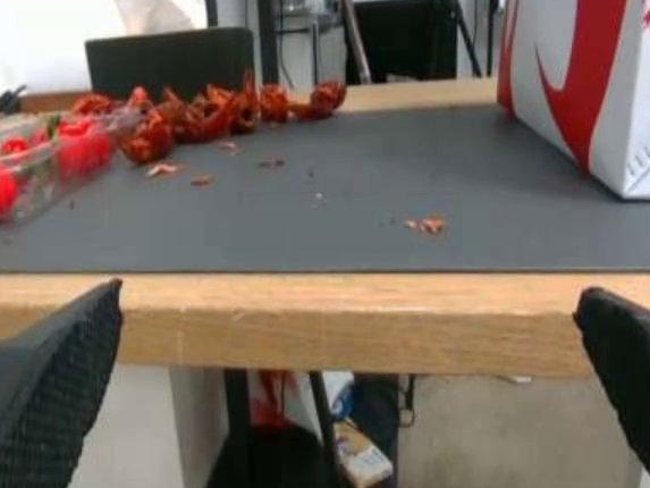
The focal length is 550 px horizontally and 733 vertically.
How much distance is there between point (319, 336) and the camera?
0.224 meters

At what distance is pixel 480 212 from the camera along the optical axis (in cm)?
30.3

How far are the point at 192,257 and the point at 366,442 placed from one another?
1.081 metres

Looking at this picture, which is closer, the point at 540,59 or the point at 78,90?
the point at 540,59

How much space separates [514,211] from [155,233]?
0.200 metres

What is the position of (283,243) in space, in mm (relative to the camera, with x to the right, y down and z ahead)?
(-22, 0, 287)

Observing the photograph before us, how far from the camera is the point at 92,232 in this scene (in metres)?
0.325

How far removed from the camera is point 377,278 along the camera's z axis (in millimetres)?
243

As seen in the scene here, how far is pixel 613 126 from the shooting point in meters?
0.309

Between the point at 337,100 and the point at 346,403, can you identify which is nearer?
the point at 337,100

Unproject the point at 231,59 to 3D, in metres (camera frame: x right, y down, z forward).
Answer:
(-0.133, -0.195, 0.785)

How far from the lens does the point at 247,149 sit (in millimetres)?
498

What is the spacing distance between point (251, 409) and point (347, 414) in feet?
0.807

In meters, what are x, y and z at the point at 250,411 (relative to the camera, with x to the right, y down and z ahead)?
(-0.181, 0.302, 1.307)

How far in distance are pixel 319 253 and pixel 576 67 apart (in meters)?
0.195

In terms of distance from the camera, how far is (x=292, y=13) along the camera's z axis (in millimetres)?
1909

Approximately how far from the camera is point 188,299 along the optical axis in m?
0.240

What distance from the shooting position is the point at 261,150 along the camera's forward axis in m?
0.484

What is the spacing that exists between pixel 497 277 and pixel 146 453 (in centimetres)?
103.8

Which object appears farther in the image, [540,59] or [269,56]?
[269,56]

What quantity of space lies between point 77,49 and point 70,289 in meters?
0.723

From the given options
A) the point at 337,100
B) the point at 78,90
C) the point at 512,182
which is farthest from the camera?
the point at 78,90

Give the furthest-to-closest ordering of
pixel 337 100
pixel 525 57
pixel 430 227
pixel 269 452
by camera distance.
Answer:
1. pixel 269 452
2. pixel 337 100
3. pixel 525 57
4. pixel 430 227
